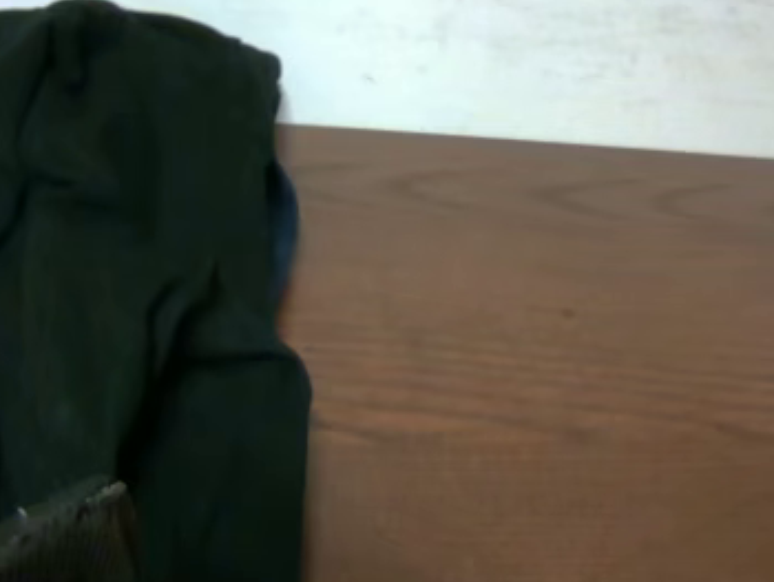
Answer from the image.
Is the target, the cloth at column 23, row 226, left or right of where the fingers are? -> Left
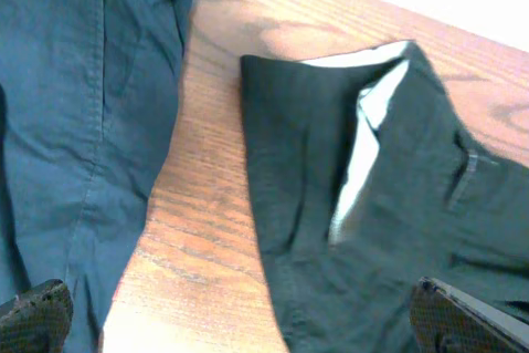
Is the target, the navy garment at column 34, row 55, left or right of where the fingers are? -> Left
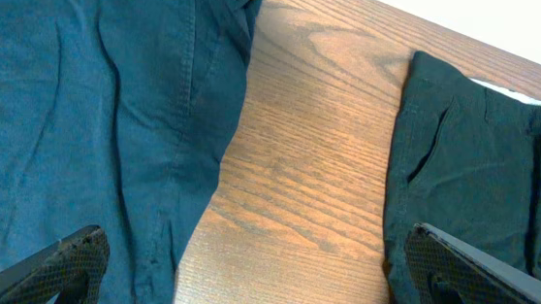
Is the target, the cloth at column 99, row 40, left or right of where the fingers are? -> Left
